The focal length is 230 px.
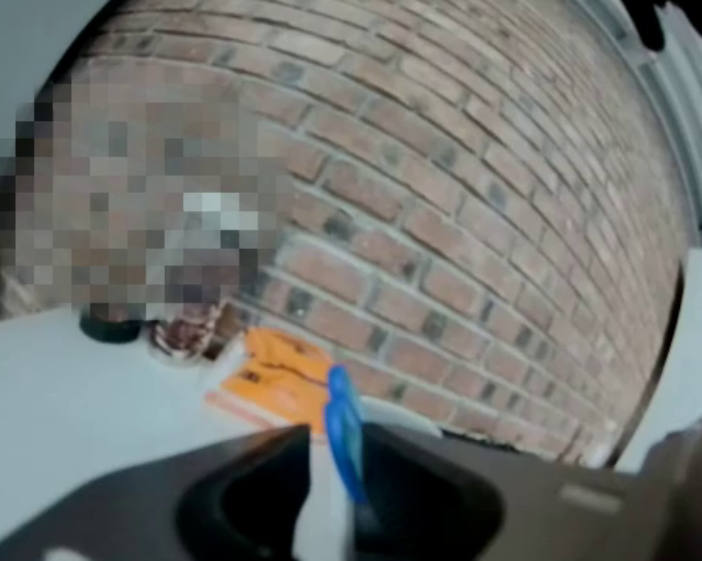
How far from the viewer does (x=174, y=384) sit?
175 millimetres

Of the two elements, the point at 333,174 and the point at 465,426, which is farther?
the point at 465,426

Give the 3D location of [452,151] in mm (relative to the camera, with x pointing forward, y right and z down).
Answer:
(321, 152, -193)

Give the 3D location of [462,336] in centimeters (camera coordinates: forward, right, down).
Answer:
(34.1, 17.4, 8.4)

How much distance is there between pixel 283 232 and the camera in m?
0.284

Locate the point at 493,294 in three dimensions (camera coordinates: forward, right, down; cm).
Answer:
(34.8, 22.8, 1.8)

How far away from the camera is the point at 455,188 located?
325 millimetres

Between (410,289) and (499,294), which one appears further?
(499,294)

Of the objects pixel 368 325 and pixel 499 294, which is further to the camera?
pixel 499 294

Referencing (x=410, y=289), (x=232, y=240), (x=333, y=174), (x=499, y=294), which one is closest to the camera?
(x=232, y=240)

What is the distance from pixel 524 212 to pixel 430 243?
0.197 metres

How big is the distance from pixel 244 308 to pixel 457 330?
30.8 cm

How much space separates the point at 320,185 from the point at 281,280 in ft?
0.428

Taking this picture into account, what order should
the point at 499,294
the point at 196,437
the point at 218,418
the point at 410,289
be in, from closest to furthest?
1. the point at 196,437
2. the point at 218,418
3. the point at 410,289
4. the point at 499,294

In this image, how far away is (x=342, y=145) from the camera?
292 mm

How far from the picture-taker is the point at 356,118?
0.961 feet

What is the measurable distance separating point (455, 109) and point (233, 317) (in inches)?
17.73

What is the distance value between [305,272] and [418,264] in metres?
0.154

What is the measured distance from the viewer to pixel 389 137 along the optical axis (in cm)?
30.2

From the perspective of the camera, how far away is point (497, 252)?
34.5cm

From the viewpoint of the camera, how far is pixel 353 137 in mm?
294

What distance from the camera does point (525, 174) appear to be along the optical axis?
0.349 metres

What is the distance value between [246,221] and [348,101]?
0.739 feet
